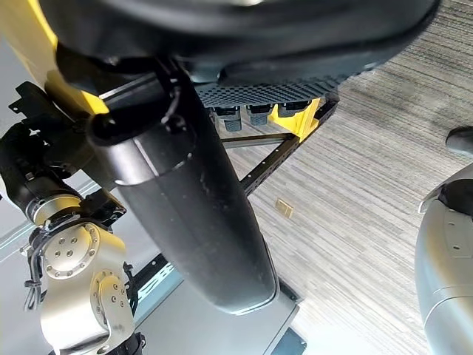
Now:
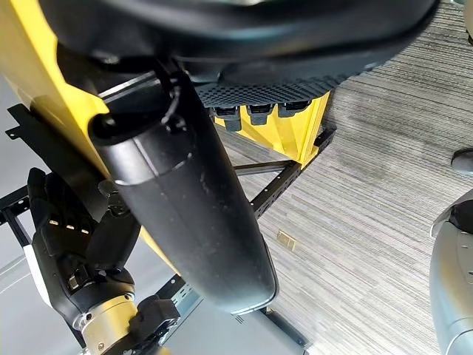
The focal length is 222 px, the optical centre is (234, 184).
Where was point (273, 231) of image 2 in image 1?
[272, 199]
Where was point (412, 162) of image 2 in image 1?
[409, 138]
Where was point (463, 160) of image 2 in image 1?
[458, 138]
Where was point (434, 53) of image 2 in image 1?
[441, 27]
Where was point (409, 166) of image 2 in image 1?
[405, 141]
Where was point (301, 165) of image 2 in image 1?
[299, 138]
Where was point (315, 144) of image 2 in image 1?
[316, 117]
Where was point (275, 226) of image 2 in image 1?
[274, 195]
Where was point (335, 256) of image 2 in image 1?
[329, 224]
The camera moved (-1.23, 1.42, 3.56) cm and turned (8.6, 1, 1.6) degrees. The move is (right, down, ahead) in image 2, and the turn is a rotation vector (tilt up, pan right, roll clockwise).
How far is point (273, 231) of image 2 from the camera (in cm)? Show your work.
Same point in image 1: (272, 199)
Lens distortion: small
Corrected for the turn = (272, 199) rotated by (-8.6, -1, -1.6) degrees = (270, 232)
Shift in x = 270 − 273 = -3 px, too small to triangulate
Depth by eye ≈ 126.3 cm
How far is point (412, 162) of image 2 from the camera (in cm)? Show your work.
Same point in image 1: (409, 138)
Lens distortion: small
Corrected for the turn = (409, 138) rotated by (-8.6, -1, -1.6) degrees = (398, 168)
Shift in x = 398 − 412 = -14 px
Pixels from centre = 398 − 234 = 164 px
Depth = (focal length × move right − pixels from centre × move ahead) ÷ shift = (222 × (-1.23) − 164 × 3.56) ÷ (-14) = (-273.06 − 583.84) ÷ (-14) = -856.9 ÷ (-14) = 61.2 cm
